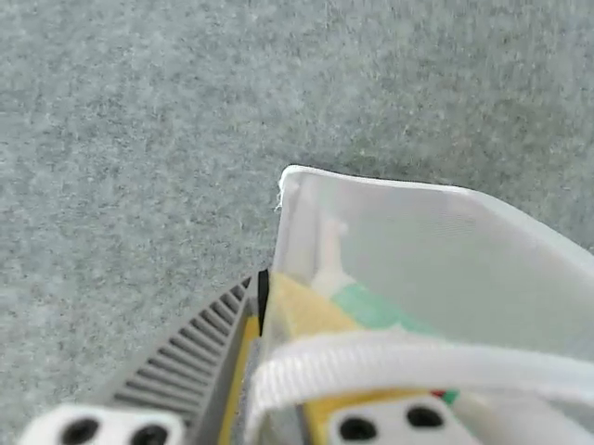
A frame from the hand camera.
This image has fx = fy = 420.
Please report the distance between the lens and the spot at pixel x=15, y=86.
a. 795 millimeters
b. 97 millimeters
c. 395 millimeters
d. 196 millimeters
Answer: d
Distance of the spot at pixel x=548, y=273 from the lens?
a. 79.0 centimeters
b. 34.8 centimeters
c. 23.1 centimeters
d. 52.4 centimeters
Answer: c
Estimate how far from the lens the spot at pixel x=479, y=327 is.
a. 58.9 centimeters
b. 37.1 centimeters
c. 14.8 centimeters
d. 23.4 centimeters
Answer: d
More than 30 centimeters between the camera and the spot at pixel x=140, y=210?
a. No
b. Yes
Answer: a
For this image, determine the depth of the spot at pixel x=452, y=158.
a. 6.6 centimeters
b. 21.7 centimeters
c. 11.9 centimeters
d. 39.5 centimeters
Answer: b
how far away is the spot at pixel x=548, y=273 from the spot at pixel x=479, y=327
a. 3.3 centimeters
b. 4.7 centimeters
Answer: b
